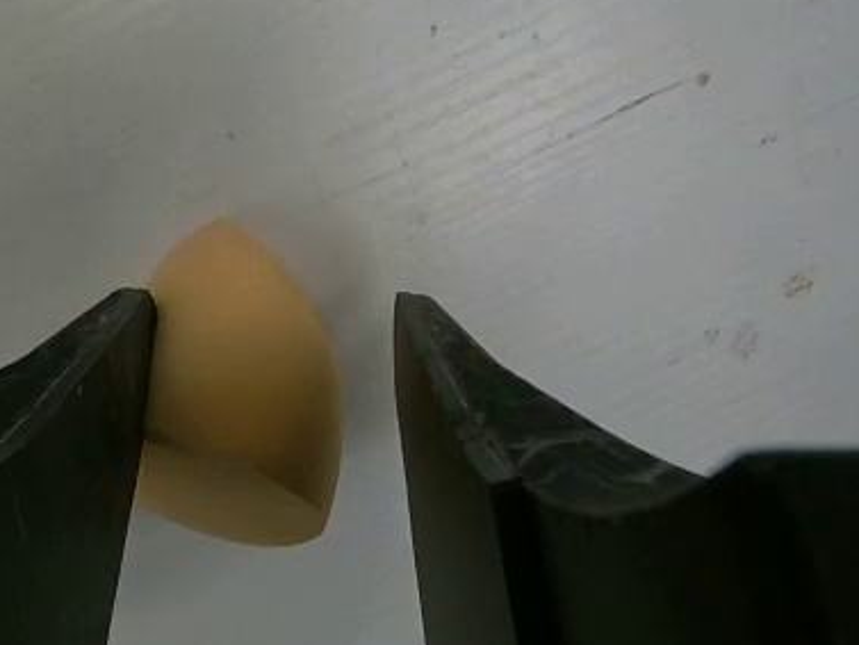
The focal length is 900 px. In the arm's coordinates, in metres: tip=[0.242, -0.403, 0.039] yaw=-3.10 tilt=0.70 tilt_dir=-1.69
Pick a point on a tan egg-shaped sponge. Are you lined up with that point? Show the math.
Tan egg-shaped sponge: pixel (242, 386)
Spot straight below the gripper: (268, 298)
Error right in the picture ≈ -0.005 m
Error up in the picture ≈ -0.013 m
Picture right, in the arm's axes = (cos(yaw), sin(yaw)) = (cos(-3.10), sin(-3.10)) = (-0.999, -0.042)
Picture up, in the arm's axes = (-sin(yaw), cos(yaw)) = (0.042, -0.999)
Move = error right × picture right + error up × picture up = -0.005 × (-0.999, -0.042) + (-0.013) × (0.042, -0.999) = (0.004, 0.013) m
New position = tip + move = (0.242, -0.403) + (0.004, 0.013) = (0.246, -0.390) m
Length of the move = √(0.004² + 0.013²) = 0.014 m
Lined up (within 0.02 m)? 0.014 < 0.02, so yes
